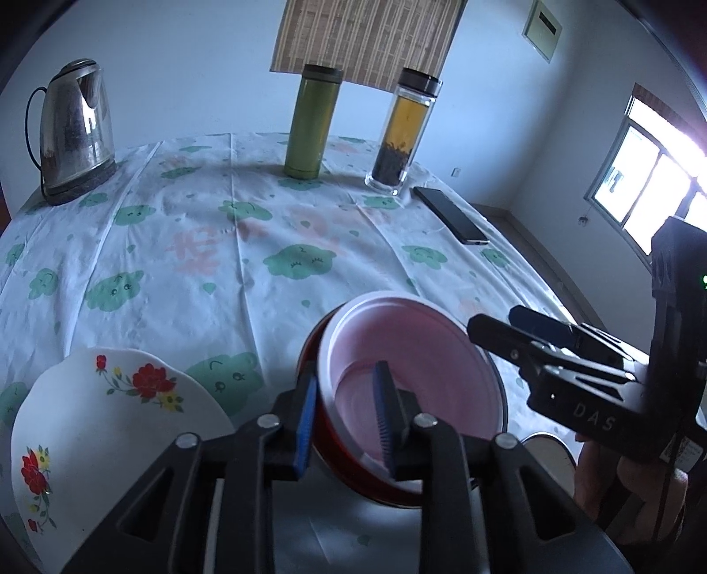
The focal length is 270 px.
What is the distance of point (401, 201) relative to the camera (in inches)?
16.59

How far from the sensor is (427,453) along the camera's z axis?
0.214 feet

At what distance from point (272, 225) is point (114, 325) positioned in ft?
0.647

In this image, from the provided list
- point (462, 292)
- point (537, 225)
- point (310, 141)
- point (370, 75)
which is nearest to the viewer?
point (462, 292)

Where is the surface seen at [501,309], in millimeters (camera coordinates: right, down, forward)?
(197, 10, 301)

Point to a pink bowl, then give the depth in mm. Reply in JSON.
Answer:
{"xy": [420, 367], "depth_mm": 176}

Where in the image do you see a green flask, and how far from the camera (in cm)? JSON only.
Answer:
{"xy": [312, 122], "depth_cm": 32.7}

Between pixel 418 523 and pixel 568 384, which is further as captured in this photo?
pixel 418 523

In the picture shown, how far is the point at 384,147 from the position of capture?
38.1cm

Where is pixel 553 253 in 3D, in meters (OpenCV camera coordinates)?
(2.361, -0.549, 2.367)

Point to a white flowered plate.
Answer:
(102, 451)

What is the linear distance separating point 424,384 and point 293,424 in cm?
12.1

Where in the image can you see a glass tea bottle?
(404, 133)

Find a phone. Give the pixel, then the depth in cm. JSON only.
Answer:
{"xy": [451, 214], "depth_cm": 42.6}

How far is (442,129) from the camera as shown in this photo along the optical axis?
5.849 ft

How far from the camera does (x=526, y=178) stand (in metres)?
2.442

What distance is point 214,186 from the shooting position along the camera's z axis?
322 millimetres

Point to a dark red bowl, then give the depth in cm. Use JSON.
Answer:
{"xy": [327, 446], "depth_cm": 10.0}

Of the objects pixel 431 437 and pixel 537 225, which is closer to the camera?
pixel 431 437

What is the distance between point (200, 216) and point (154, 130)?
5.048 feet

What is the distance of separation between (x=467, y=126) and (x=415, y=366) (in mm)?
2460

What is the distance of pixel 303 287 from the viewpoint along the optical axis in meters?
0.242

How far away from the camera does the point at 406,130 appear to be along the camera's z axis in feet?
1.149
